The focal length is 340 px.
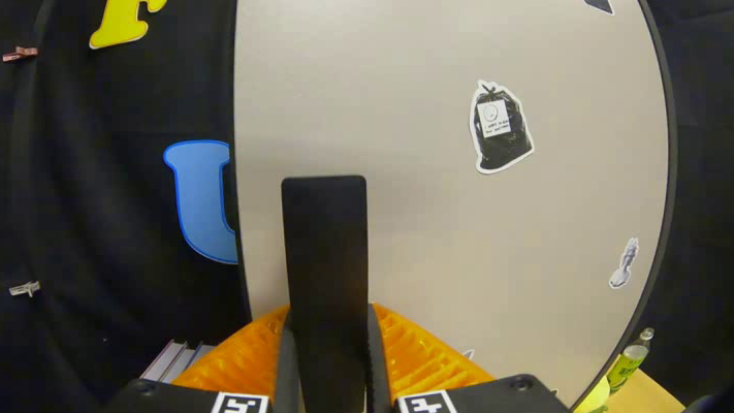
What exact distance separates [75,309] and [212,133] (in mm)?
657

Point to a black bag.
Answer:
[500,127]

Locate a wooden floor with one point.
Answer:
(636, 409)

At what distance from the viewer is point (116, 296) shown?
2.045 ft

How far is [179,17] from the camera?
57.9 centimetres

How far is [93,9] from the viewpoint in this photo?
0.518 m

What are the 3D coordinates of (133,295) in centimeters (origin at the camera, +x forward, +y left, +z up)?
(63.2, 53.2, -26.0)

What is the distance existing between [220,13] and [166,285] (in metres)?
0.723

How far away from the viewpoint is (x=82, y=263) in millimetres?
595

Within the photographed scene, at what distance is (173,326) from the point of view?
0.658 m

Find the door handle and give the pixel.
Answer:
(324, 280)

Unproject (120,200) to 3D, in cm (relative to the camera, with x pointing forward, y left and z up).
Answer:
(60.4, 53.8, -0.2)

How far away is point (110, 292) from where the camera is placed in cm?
61.9

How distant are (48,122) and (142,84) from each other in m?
0.310

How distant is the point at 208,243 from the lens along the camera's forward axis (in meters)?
0.598

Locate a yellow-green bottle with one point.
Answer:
(628, 364)

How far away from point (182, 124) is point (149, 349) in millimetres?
645

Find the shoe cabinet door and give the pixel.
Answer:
(429, 94)

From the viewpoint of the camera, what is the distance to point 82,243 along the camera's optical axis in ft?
1.939
